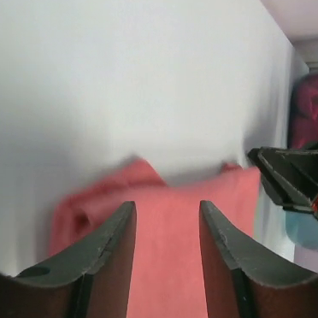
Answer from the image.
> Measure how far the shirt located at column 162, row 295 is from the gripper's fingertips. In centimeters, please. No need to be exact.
9cm
